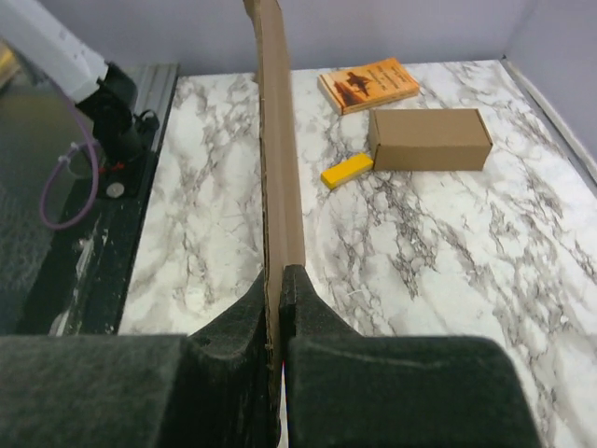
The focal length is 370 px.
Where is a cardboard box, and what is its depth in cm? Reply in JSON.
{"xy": [409, 139], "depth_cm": 57.7}
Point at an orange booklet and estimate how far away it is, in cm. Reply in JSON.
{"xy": [355, 89], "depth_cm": 71.2}
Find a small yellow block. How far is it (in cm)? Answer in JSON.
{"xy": [339, 175], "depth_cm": 58.6}
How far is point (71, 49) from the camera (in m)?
0.477
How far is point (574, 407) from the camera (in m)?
0.394
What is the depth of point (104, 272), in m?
0.508
